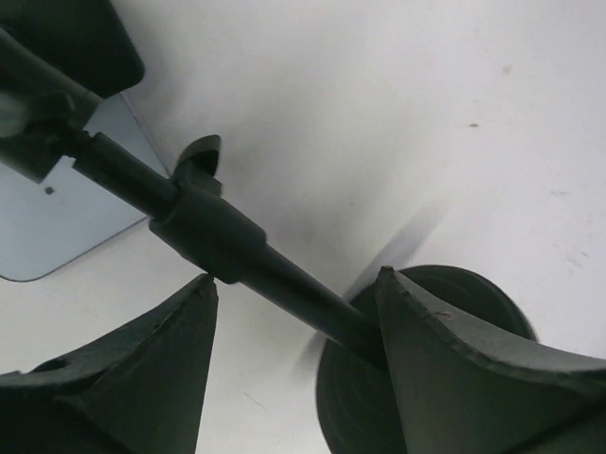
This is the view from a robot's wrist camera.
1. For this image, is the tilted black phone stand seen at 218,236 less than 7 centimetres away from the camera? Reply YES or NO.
NO
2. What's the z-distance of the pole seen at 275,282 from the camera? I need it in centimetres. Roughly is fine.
About 13 centimetres.
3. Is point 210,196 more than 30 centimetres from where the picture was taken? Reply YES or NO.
NO
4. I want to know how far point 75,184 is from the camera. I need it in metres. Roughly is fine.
Depth: 0.15 metres.
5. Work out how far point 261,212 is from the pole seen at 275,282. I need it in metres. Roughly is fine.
I get 0.06 metres.
